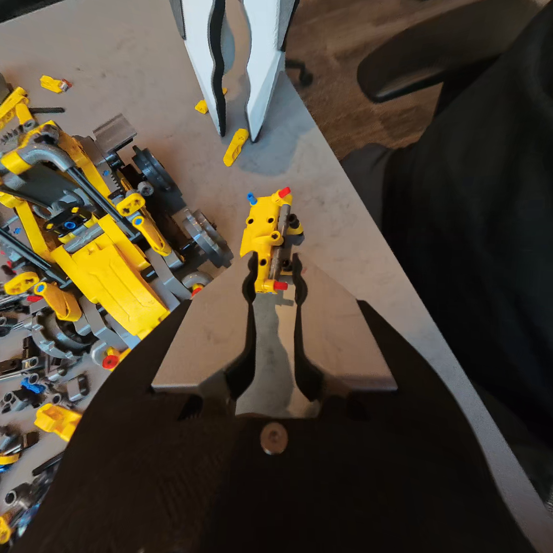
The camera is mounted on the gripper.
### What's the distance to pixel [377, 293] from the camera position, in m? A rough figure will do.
about 0.16 m

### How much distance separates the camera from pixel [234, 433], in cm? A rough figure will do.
about 5 cm

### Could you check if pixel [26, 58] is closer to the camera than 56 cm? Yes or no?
yes

